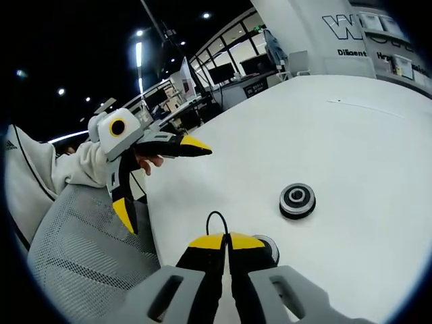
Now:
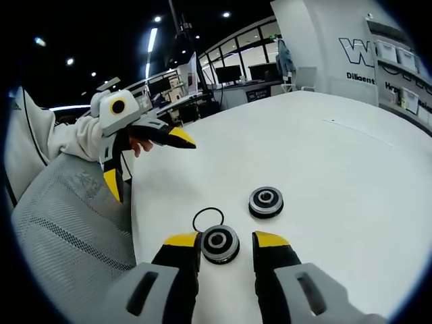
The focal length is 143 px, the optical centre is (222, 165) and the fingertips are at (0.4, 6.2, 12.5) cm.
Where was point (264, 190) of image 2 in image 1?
[294, 188]
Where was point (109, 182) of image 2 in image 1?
[119, 212]
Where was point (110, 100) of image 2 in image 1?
[108, 122]
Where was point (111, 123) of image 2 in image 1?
[113, 146]
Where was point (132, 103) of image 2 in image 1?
[132, 121]
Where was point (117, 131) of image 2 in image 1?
[121, 153]
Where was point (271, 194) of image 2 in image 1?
[302, 191]
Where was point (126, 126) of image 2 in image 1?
[130, 147]
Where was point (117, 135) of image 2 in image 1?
[121, 158]
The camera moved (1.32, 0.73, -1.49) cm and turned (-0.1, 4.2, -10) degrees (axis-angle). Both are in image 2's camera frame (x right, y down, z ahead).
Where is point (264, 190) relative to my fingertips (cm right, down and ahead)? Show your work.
Same point in image 1: (294, 188)
Lens distortion: too large to triangulate
Depth ≈ 17.3 cm
Right of the camera ≈ 5.3 cm
Down from the camera ≈ 3.1 cm
Offset = (right, down, depth) - fingertips = (5.3, 3.1, 17.3) - (0.4, 6.2, 12.5) = (4.9, -3.1, 4.8) cm
Would the fingertips close on that exact spot? no
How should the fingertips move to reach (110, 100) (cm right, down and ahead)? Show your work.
Same point in image 1: (108, 122)
Lens distortion: too large to triangulate
Depth ≈ 15.2 cm
Right of the camera ≈ -17.4 cm
Down from the camera ≈ -10.1 cm
Offset = (right, down, depth) - fingertips = (-17.4, -10.1, 15.2) - (0.4, 6.2, 12.5) = (-17.8, -16.3, 2.7) cm
Would the fingertips close on that exact spot? no
